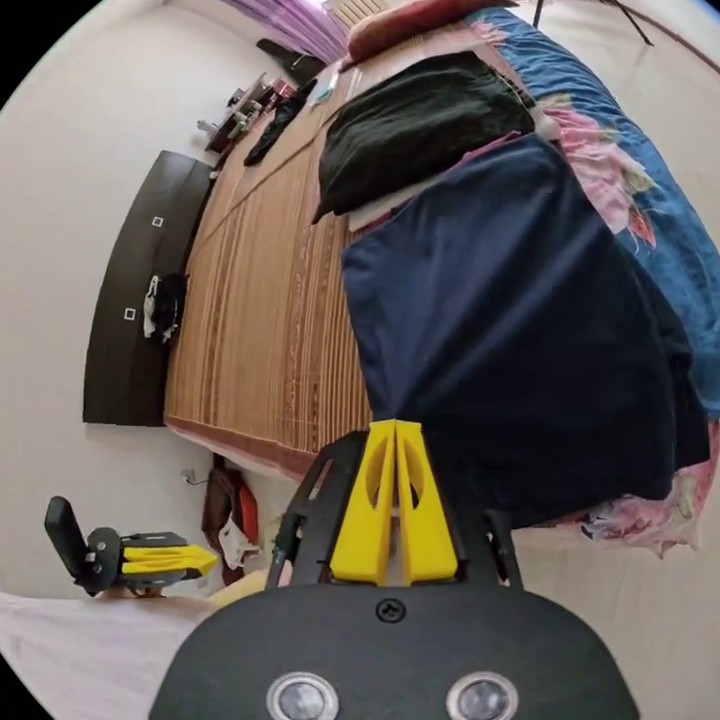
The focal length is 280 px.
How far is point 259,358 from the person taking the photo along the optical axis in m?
0.783

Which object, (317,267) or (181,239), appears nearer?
(317,267)

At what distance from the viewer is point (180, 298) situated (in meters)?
1.672

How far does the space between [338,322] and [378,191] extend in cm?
26.0

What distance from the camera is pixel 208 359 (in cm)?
113.4

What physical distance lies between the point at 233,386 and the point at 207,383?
1.031ft

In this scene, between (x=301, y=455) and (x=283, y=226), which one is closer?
(x=301, y=455)

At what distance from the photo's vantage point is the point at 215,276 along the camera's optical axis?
128.9 centimetres

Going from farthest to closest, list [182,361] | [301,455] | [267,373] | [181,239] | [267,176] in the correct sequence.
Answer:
[181,239], [182,361], [267,176], [267,373], [301,455]

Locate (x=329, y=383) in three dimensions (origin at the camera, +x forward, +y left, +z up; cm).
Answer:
(48.1, 5.3, -4.0)

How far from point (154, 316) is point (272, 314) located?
1340mm

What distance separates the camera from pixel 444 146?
1.201 feet

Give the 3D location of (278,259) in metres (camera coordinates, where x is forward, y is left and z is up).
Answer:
(0.822, 0.257, 0.311)

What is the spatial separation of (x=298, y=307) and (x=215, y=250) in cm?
111.2

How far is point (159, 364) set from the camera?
198.9 centimetres

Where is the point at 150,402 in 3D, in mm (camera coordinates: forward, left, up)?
(1917, 1735, -293)

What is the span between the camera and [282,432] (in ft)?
2.097

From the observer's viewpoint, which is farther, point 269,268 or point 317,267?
point 269,268

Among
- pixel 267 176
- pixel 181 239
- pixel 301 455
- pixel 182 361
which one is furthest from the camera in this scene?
pixel 181 239

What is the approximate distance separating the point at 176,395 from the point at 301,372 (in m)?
1.354

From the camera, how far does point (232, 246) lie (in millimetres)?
1204

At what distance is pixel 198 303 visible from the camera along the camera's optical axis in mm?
1450

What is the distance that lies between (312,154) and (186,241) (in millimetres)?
1945
